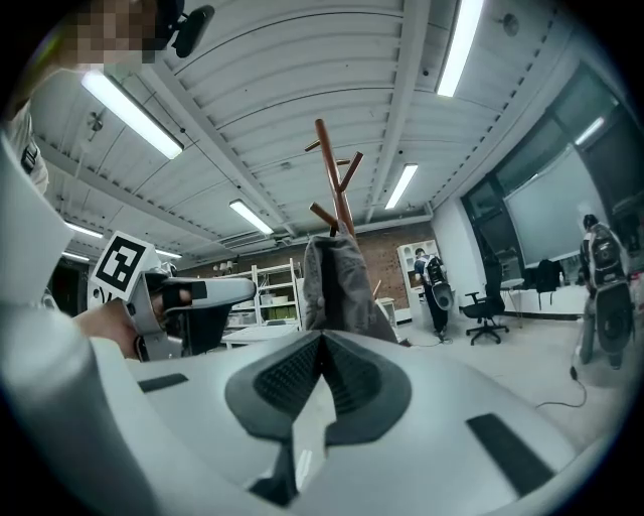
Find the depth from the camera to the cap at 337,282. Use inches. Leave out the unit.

10

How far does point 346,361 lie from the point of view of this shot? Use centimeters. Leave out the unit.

10

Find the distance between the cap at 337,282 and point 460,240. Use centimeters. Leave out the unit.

376

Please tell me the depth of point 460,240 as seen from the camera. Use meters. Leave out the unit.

2.61

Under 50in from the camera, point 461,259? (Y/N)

N.

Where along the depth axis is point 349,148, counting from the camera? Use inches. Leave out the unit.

67

